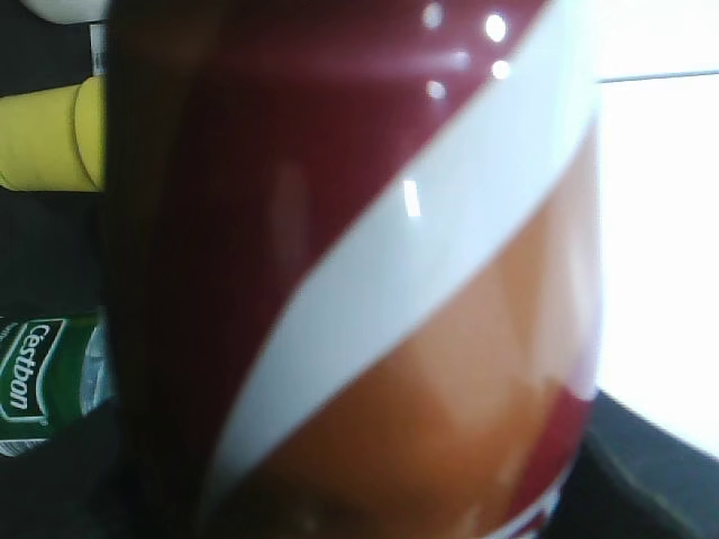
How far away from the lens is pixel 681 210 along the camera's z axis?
44.2 cm

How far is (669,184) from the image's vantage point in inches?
17.38

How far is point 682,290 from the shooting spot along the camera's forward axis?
447 millimetres
